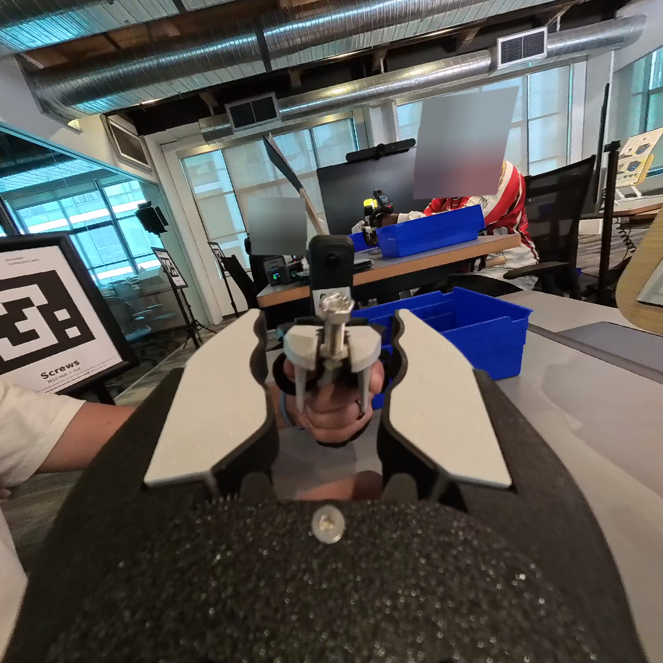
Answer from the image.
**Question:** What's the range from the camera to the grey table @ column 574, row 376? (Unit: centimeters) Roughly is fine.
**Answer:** 39 cm

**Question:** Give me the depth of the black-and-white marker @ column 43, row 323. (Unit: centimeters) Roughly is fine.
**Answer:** 53 cm

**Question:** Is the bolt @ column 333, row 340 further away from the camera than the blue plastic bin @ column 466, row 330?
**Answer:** no

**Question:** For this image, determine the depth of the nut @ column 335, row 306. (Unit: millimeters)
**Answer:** 134 mm

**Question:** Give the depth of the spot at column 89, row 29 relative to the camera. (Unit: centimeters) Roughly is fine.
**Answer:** 204 cm

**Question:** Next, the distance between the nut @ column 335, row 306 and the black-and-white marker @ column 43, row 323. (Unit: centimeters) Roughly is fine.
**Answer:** 67 cm

